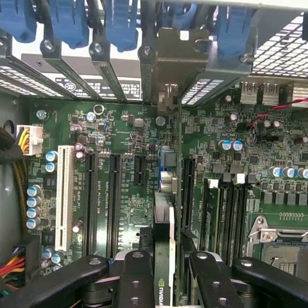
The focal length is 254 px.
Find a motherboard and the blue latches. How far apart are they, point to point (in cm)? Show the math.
Motherboard: pixel (250, 167), depth ≈ 21.8 cm
Blue latches: pixel (122, 22), depth ≈ 9.1 cm
Gap across the image ≈ 11.1 cm
Depth gap = 21.8 − 9.1 = 12.7 cm
Distance = √(gap across the image² + depth gap²) = √(11.1² + 12.7²) = 16.9 cm
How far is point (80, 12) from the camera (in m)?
0.090
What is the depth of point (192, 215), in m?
0.218
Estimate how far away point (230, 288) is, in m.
0.075
